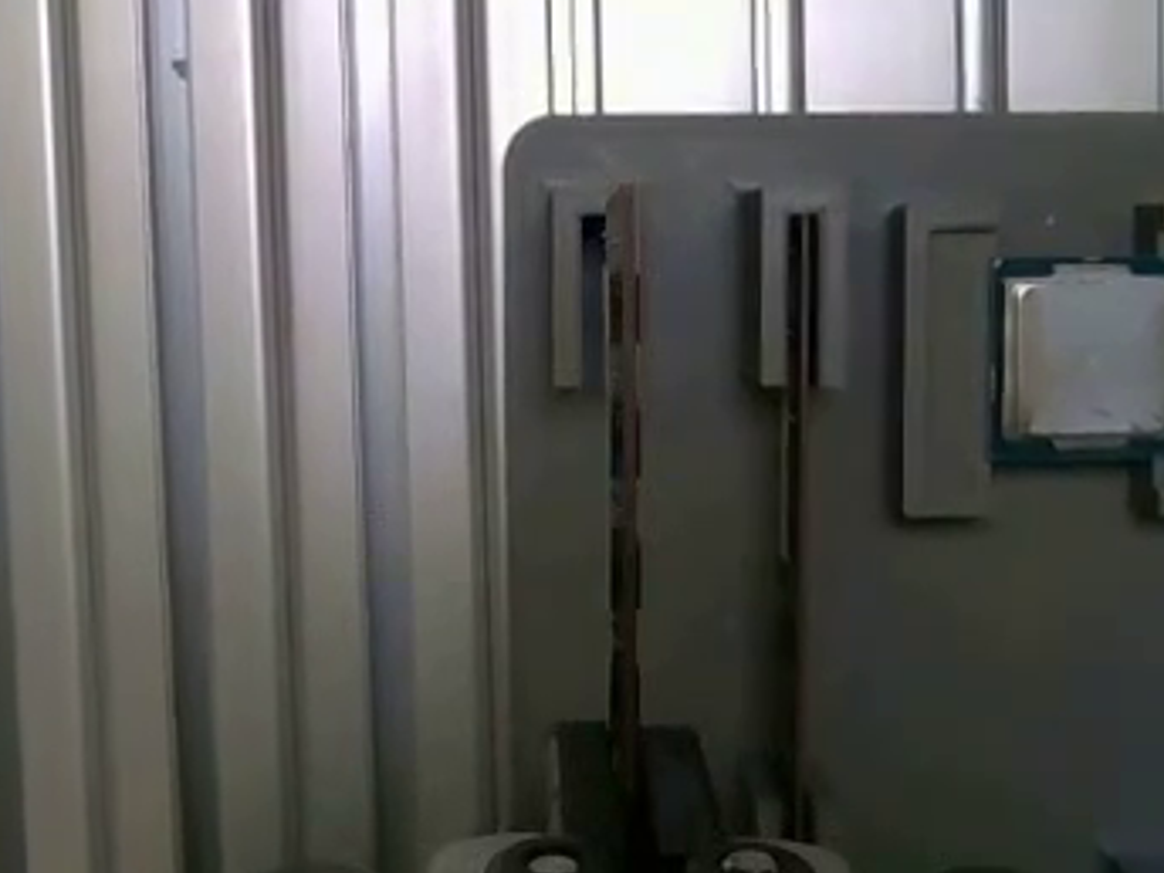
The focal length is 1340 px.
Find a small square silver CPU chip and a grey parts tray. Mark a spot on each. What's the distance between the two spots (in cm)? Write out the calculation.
Small square silver CPU chip: at (1091, 329), depth ≈ 24.0 cm
Grey parts tray: at (1070, 668), depth ≈ 25.6 cm
Difference in the image plane ≈ 6.5 cm
Depth difference = 25.6 − 24.0 = 1.6 cm
Total distance = √(difference in the image plane² + depth difference²) = √(6.5² + 1.6²) = 6.7 cm
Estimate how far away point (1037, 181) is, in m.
0.25
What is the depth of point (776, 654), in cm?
25.6
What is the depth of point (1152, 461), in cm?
24.6
